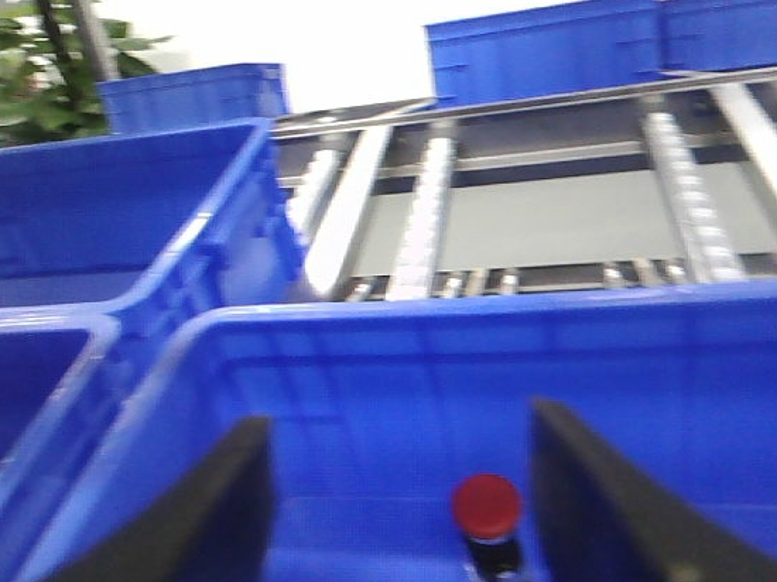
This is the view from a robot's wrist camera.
**Question:** check: width of the red button at (485, 497) < 55 millimetres?
**Answer:** Yep.

**Question:** Which sits further from the lens, the bright blue ribbed plastic crate at (30, 390) or the red button at (485, 497)?
**Answer:** The bright blue ribbed plastic crate.

